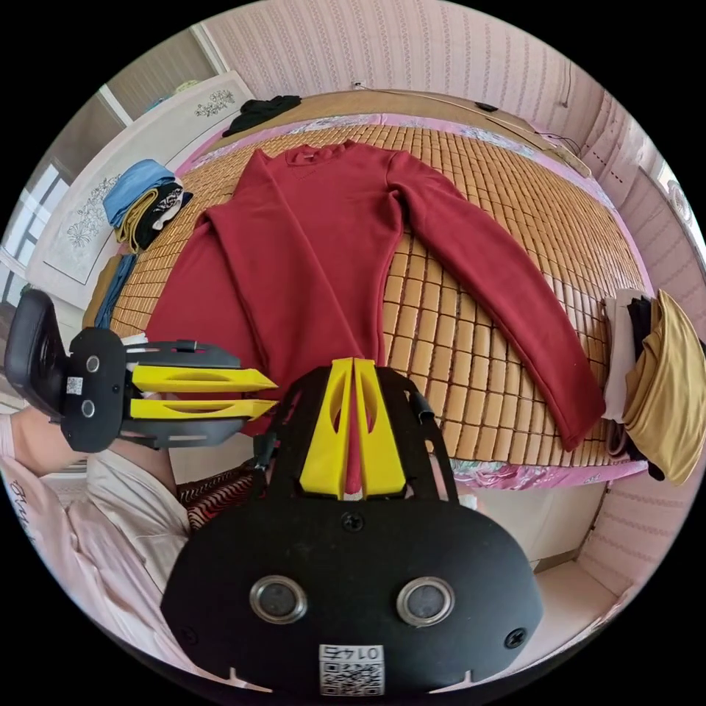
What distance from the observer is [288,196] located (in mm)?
329

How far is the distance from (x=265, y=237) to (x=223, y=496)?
0.490 m

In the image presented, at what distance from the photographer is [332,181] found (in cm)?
32.4

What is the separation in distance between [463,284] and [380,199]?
201mm

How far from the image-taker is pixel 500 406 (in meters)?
0.216

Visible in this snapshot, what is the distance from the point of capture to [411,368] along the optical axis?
0.791 feet

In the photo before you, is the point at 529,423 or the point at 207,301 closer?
the point at 529,423

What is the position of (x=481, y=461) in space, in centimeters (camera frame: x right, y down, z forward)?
(15.7, 12.4, 20.8)

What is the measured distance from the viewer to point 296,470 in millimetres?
62

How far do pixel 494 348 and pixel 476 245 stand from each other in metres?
0.158

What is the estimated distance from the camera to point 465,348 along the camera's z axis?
237 mm

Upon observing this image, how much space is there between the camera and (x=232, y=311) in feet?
0.920

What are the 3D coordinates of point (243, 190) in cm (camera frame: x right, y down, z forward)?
(-25.5, -39.0, 33.9)

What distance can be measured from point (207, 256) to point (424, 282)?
0.403 meters

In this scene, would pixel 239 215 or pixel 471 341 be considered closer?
pixel 471 341

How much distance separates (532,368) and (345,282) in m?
0.277

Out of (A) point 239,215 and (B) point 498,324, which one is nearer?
(B) point 498,324

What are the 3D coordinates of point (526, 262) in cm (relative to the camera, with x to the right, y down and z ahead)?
(27.1, -15.2, 23.4)

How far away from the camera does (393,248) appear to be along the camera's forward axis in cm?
26.6

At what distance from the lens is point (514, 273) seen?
0.788ft

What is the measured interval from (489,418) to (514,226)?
1.154ft
